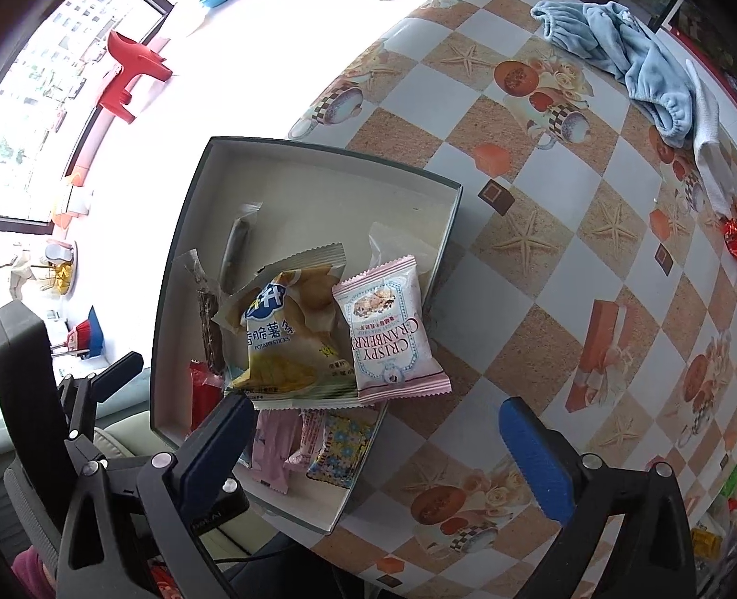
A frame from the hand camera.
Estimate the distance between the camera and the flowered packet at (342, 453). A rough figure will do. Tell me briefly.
Depth: 19 cm.

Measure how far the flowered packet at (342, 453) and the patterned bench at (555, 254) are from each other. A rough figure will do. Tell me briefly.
Around 22 cm, point to point.

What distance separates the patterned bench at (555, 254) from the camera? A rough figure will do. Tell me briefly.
Roughly 19 cm from the viewpoint.

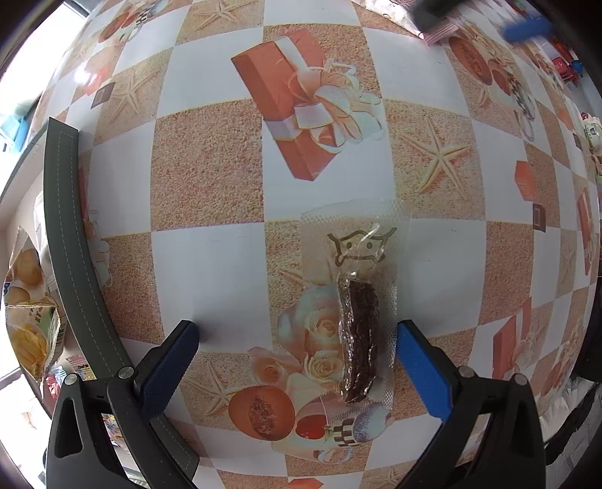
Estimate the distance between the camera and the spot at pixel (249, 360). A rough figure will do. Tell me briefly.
Depth: 11 cm.

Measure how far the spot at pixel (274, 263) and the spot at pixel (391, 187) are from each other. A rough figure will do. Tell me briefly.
Around 7 cm, point to point.

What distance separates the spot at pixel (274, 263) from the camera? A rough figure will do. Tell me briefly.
Roughly 11 cm from the viewpoint.

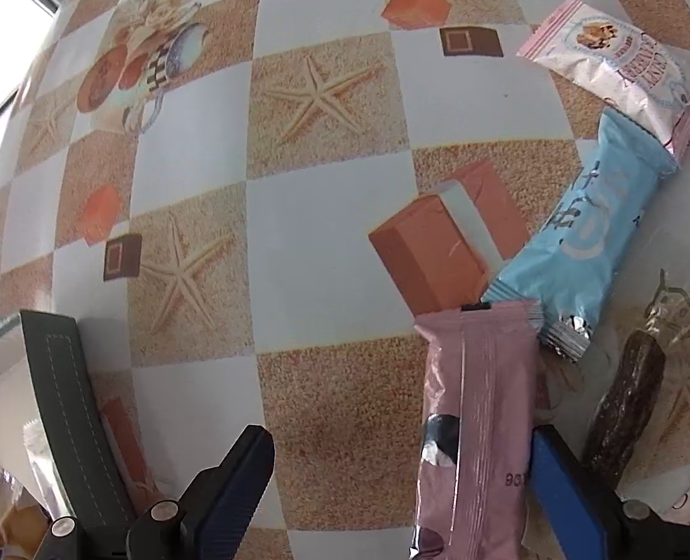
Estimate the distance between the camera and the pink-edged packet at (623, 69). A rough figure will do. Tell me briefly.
Depth: 11 cm.

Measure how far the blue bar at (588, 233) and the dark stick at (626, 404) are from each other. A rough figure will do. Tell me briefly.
Around 6 cm, point to point.

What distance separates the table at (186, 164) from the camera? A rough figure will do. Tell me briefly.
Roughly 16 cm from the viewpoint.

